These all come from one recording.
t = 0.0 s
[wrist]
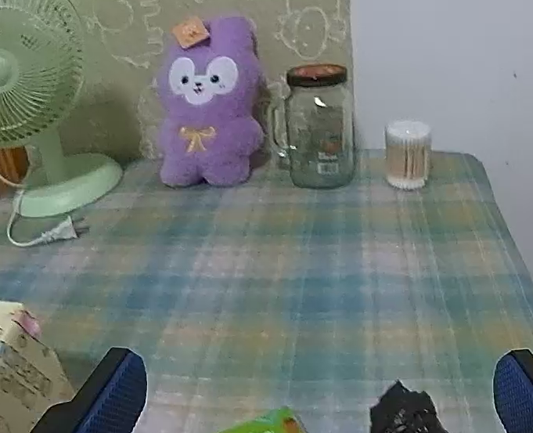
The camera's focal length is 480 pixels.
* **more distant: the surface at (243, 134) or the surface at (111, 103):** the surface at (111, 103)
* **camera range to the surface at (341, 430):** 28.8 centimetres
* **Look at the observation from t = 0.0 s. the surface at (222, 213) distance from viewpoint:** 56.3 centimetres
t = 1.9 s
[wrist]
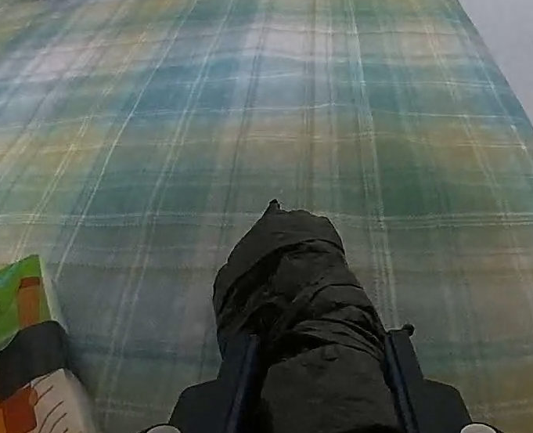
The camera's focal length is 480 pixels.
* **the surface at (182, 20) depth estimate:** 33.3 centimetres
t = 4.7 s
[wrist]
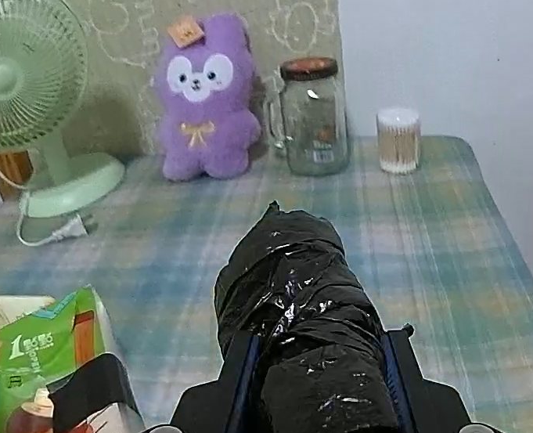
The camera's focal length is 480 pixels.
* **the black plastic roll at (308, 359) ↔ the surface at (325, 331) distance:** 1.5 centimetres
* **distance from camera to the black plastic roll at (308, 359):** 9.4 centimetres
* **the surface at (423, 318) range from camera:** 37.6 centimetres
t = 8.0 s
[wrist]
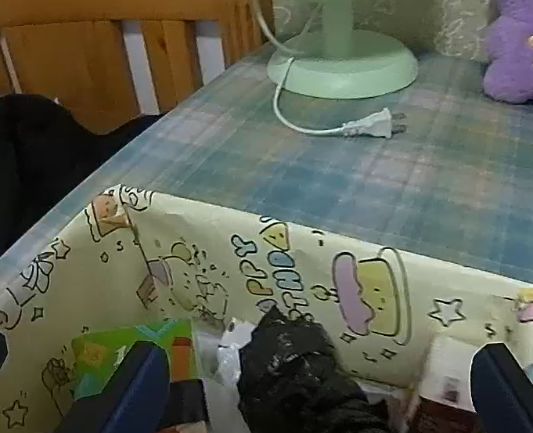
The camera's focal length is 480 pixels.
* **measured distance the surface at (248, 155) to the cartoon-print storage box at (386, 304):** 25.6 centimetres
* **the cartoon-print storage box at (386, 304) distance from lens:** 18.4 centimetres
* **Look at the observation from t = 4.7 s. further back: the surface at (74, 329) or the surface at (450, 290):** the surface at (450, 290)
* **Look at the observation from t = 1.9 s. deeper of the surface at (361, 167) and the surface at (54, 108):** the surface at (54, 108)
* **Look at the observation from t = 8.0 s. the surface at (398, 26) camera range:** 57.3 centimetres
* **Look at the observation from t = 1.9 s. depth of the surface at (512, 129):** 21.7 centimetres
